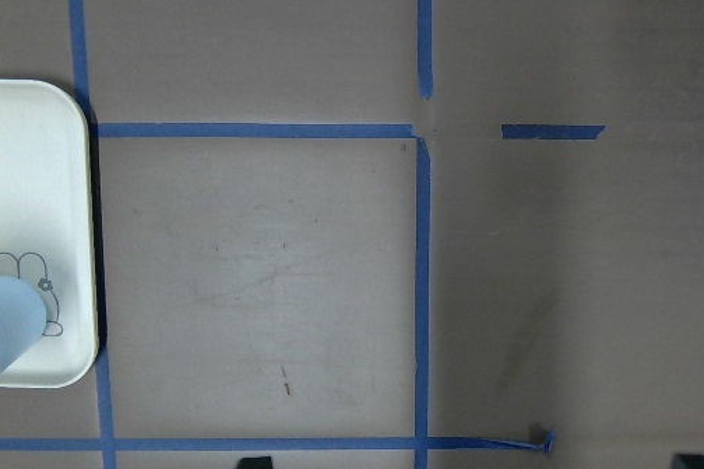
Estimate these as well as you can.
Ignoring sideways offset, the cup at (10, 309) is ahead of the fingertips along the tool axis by 0.273 metres.
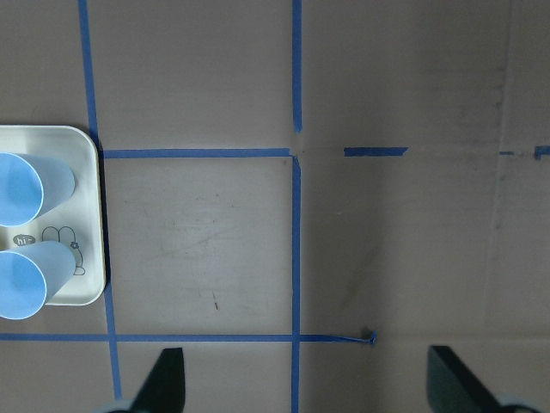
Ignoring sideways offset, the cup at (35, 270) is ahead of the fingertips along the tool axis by 0.271 metres.
